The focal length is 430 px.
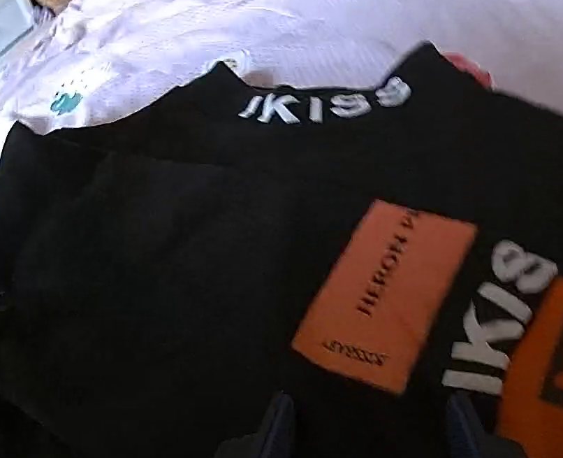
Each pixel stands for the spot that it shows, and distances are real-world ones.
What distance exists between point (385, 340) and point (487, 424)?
43 millimetres

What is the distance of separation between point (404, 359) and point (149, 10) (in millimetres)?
511

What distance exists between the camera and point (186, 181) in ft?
0.694

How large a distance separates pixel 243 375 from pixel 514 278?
94 millimetres

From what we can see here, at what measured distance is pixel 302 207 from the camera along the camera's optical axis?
179 mm

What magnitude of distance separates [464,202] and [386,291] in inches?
2.03

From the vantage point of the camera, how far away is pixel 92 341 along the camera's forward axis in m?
0.160

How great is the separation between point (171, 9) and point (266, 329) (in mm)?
437

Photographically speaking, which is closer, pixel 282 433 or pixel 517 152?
pixel 282 433

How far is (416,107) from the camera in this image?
20.8cm

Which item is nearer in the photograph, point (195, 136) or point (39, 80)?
point (195, 136)

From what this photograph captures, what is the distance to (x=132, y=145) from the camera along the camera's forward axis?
250 mm

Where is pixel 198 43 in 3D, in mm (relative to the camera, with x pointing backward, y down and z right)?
(-352, -165, -79)

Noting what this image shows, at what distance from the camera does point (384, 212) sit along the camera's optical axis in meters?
0.163

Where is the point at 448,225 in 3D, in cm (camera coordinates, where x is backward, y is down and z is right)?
(-14.9, -0.2, 6.1)

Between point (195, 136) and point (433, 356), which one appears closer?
point (433, 356)

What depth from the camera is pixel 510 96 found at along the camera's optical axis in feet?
0.654

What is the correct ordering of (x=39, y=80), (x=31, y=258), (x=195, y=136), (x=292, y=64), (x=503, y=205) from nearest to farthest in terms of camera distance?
(x=503, y=205) → (x=31, y=258) → (x=195, y=136) → (x=292, y=64) → (x=39, y=80)

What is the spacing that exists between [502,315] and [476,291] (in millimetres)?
13

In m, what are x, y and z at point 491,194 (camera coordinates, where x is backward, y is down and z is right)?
(-0.157, -0.016, 0.083)

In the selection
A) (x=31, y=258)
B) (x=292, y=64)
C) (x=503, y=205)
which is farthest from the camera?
(x=292, y=64)

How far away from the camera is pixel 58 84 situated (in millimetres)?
390

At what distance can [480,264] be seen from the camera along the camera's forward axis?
5.30 inches
